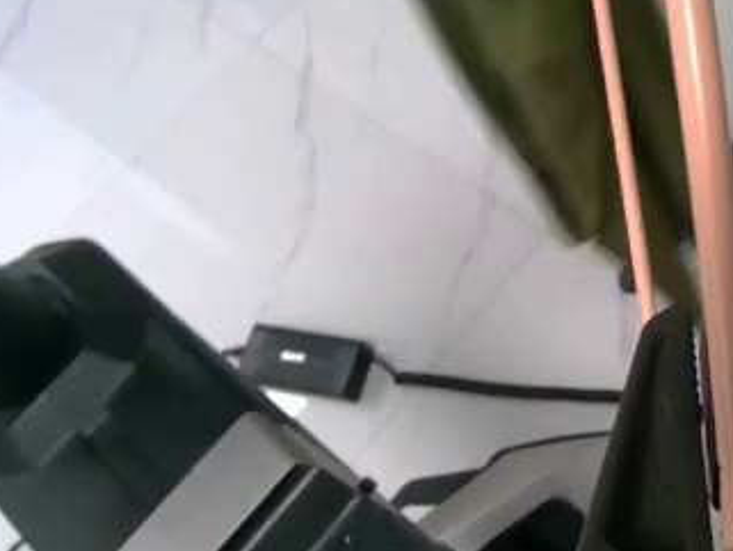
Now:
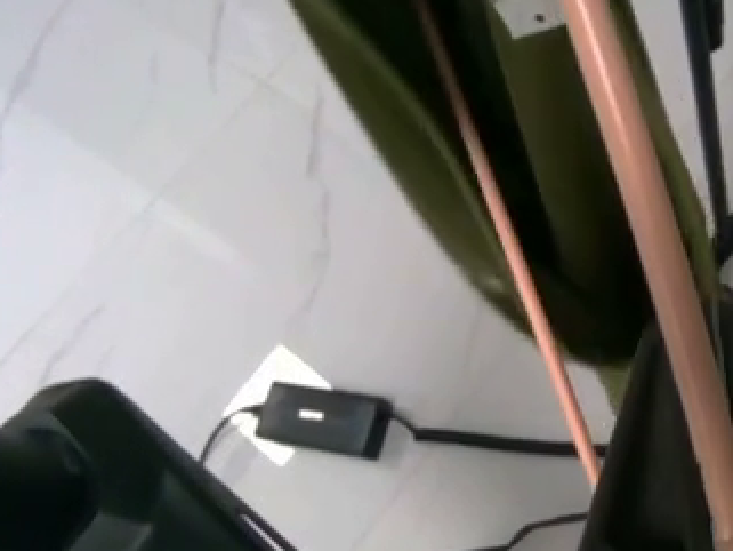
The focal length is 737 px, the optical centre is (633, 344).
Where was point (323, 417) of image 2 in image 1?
[304, 359]
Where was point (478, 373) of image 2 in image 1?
[459, 320]
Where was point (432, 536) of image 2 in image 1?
[410, 469]
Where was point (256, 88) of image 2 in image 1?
[247, 45]
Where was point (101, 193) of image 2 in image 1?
[89, 144]
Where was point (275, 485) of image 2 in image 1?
hidden
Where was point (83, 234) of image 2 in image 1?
[69, 184]
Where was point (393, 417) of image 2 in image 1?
[374, 360]
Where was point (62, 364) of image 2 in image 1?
hidden
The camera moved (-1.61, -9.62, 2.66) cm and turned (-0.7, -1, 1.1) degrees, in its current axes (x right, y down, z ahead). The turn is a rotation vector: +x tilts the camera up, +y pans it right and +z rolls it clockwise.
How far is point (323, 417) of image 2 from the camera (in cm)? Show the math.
Same point in image 1: (304, 359)
Lens distortion: small
Without the rotation = (304, 359) rotated by (0.7, 1, -1.1) degrees = (320, 356)
Disparity in y = 356 - 417 = -61 px
Pixels from centre = 356 - 344 = 12 px
Depth = (focal length * move down - pixels from centre * move ahead) / disparity = (737 * (-9.62) - 12 * 2.66) / (-61) = (-7089.94 - 31.92) / (-61) = -7121.86 / (-61) = 116.8 cm
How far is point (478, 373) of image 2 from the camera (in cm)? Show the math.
Same point in image 1: (459, 320)
Lens distortion: small
Without the rotation = (459, 320) rotated by (0.7, 1, -1.1) degrees = (472, 314)
Disparity in y = 314 - 373 = -59 px
Pixels from centre = 314 - 344 = -30 px
Depth = (focal length * move down - pixels from centre * move ahead) / disparity = (737 * (-9.62) - (-30) * 2.66) / (-59) = (-7089.94 - (-79.8)) / (-59) = -7010.14 / (-59) = 118.8 cm
